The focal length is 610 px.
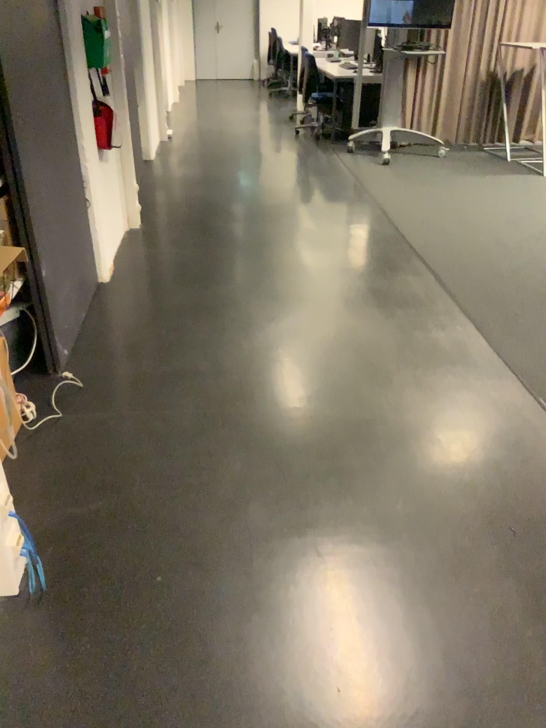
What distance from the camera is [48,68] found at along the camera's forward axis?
2.64 metres

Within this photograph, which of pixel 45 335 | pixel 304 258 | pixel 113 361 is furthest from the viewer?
pixel 304 258

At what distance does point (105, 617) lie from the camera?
1636 mm

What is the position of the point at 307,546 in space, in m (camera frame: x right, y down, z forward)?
(0.11, 0.58, 1.86)

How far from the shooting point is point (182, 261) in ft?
12.9

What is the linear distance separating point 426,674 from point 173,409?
1.38 metres

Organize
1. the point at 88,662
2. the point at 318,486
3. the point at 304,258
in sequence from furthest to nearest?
1. the point at 304,258
2. the point at 318,486
3. the point at 88,662

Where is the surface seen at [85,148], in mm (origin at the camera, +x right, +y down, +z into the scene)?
(-999, -1115, 3256)

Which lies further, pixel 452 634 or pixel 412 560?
pixel 412 560

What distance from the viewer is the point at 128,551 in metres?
1.83

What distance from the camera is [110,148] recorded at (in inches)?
153

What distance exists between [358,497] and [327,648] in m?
0.58

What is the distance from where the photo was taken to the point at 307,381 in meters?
2.68

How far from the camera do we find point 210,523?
1.94m

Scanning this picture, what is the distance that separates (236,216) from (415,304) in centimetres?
195

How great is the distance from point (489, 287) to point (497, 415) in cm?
135

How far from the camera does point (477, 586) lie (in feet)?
5.69

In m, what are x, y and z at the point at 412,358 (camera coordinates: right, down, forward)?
(0.66, 0.01, 2.86)

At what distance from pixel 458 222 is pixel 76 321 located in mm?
3083

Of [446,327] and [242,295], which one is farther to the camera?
[242,295]

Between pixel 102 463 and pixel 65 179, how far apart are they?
4.69 feet

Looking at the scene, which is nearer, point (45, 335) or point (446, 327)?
point (45, 335)

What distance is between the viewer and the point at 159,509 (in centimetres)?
199
